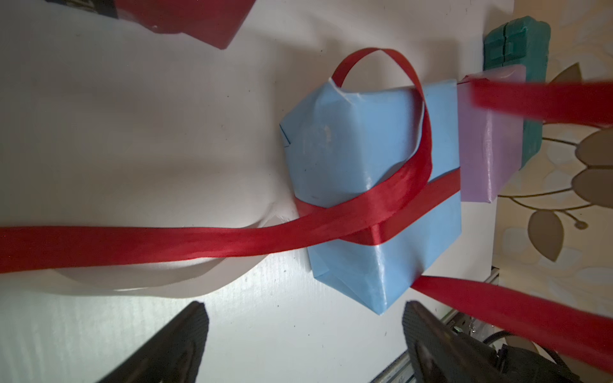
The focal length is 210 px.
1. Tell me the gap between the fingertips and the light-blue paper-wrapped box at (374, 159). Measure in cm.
8.3
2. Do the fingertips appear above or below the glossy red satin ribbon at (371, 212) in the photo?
below
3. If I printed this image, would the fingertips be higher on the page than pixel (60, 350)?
yes
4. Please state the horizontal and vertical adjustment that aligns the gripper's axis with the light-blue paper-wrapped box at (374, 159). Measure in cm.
4.0 to the right / 4.8 up
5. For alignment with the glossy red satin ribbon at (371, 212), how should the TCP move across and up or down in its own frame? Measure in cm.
3.9 to the right / 2.0 up
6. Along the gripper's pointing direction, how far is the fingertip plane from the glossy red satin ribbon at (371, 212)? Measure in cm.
4.5
